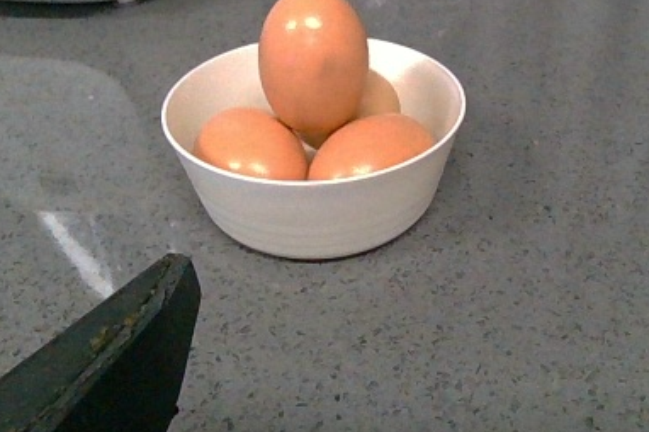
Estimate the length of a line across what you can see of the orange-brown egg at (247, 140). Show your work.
Physical size ≈ 4.1 cm
Opposite edges: (201, 129), (305, 155)
Apparent size = sqrt((305 - 201)^2 + (155 - 129)^2) = 107 px
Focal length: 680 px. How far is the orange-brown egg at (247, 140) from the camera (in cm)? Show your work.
Depth = focal length * physical size / apparent size = 680 * 4.1 / 107 = 26.1 cm
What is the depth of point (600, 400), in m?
0.20
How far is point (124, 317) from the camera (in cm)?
8.1
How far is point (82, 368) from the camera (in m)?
0.07
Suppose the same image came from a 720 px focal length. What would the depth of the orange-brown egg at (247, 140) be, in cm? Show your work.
Depth = focal length * physical size / apparent size = 720 * 4.1 / 107 = 27.6 cm
